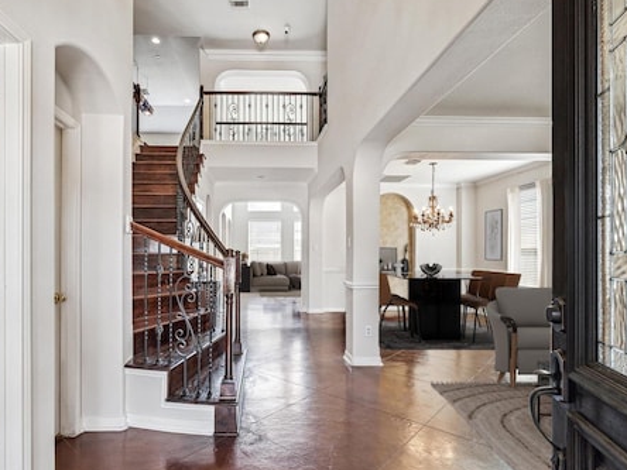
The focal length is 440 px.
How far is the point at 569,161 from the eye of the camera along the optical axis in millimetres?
1134

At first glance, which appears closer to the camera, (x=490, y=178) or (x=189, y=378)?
(x=189, y=378)

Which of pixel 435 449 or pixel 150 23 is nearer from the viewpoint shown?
pixel 435 449

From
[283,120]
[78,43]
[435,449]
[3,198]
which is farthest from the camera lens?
[283,120]

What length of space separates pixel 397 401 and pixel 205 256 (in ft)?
6.60

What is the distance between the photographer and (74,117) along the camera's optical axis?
2895 millimetres

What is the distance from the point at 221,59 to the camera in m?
8.63

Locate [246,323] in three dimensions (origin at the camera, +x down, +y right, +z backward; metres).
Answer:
(1.53, -1.16, -7.40)

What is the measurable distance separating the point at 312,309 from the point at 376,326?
4.09 metres

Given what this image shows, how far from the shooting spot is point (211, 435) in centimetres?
286

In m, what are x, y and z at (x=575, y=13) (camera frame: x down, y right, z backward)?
(-0.52, 0.62, -1.14)

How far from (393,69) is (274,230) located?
37.7 ft

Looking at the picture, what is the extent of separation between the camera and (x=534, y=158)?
262 inches

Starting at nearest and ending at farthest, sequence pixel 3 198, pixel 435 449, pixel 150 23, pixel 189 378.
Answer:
pixel 3 198 < pixel 435 449 < pixel 189 378 < pixel 150 23

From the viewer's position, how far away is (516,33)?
7.72 ft

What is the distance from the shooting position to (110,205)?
294cm

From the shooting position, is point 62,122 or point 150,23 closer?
point 62,122

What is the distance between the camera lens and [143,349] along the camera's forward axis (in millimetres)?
3385

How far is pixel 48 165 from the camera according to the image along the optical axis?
1.93m

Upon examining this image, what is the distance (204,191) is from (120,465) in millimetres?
5935

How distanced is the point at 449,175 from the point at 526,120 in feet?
13.6

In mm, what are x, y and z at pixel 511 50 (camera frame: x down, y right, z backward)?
(-1539, 1641, -3972)

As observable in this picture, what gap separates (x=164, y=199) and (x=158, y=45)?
488cm
